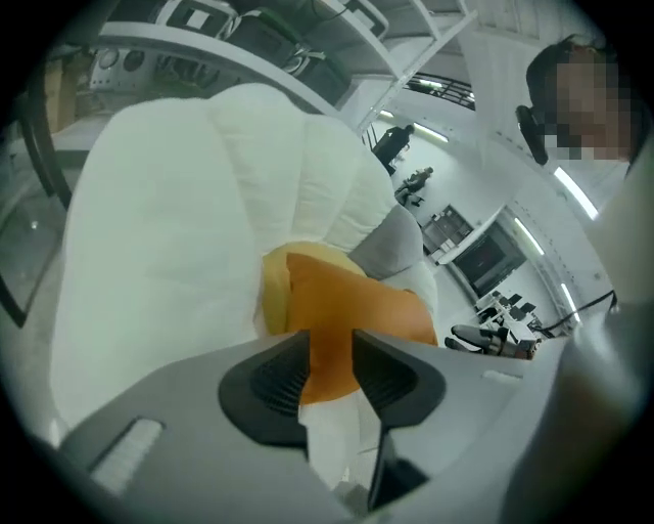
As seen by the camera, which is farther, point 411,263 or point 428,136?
point 428,136

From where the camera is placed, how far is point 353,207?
1.552 feet

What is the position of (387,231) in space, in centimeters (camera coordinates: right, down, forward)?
(21.6, -9.3, 54.2)

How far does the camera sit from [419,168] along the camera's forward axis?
3.648 m

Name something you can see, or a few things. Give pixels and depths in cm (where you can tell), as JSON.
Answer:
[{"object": "yellow cushion", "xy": [271, 291]}, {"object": "seat", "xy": [173, 225]}, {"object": "grey cushion", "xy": [393, 246], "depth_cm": 53.3}, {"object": "pillow", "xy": [352, 306]}]

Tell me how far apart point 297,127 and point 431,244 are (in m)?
4.169

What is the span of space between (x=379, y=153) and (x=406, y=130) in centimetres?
84.7

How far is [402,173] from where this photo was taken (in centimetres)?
398.3

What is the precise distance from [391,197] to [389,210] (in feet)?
0.176

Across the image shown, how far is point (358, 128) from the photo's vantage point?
2.201ft

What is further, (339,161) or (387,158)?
(387,158)

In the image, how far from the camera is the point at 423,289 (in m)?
0.473

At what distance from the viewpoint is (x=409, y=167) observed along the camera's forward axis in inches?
150.76

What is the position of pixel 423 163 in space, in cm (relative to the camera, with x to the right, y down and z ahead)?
(266.8, -264.9, 356.3)

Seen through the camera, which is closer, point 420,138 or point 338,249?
point 338,249

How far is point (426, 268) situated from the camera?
0.566 meters

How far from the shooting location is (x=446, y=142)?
3071mm

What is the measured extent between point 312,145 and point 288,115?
9.0cm
